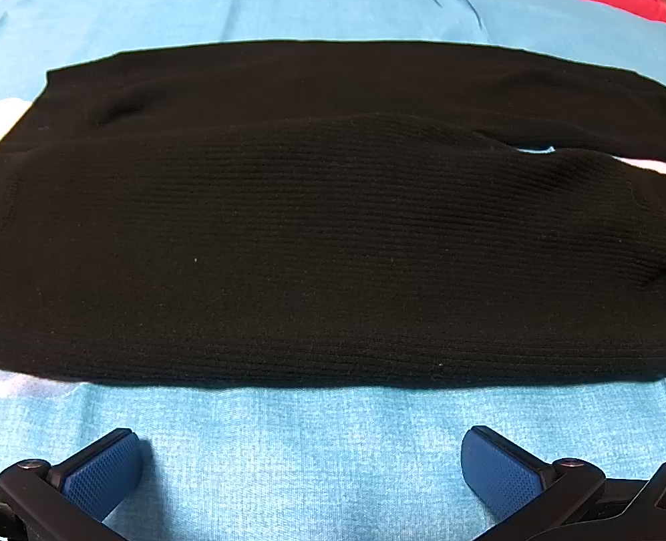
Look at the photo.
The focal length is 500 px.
the point at (449, 521) camera distance: 0.132 m
depth at the point at (53, 200): 0.202 m
the point at (349, 197) compared to the point at (31, 436), nearer: the point at (31, 436)
range to the point at (225, 192): 0.192 m
the point at (421, 318) camera distance: 0.170 m
the point at (421, 318) to the point at (225, 192) straight line: 0.090 m
the point at (636, 349) z distance from camera: 0.165 m
